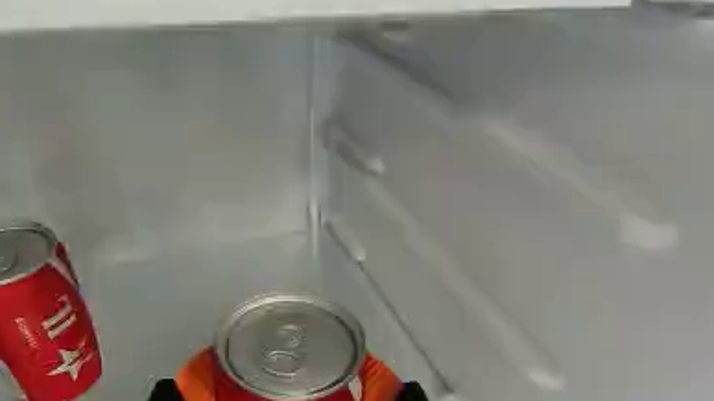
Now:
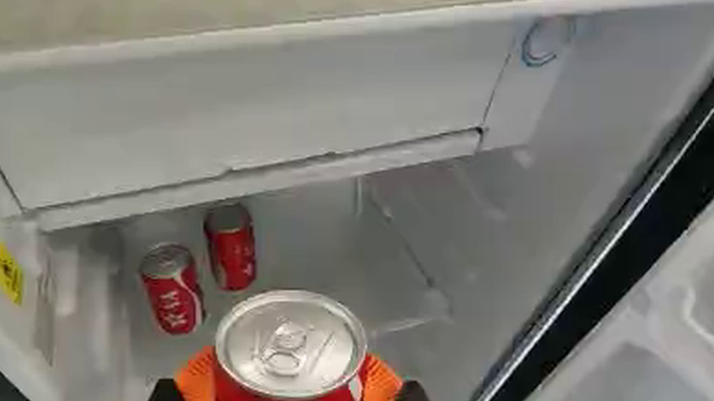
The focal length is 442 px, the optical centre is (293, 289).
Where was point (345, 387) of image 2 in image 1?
moved
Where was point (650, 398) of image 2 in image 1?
out of view
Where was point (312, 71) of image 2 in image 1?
out of view
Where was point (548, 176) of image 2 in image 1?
out of view
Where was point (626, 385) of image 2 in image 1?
out of view
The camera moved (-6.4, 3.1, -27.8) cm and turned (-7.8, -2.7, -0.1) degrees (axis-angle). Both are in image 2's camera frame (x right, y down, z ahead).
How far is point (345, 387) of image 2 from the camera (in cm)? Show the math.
Match in image 1: it moved, so can't triangulate
Depth by eye ≈ 16.4 cm
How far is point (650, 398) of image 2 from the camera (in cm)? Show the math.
Match in image 1: out of view, so can't triangulate
Depth by eye ≈ 28.3 cm
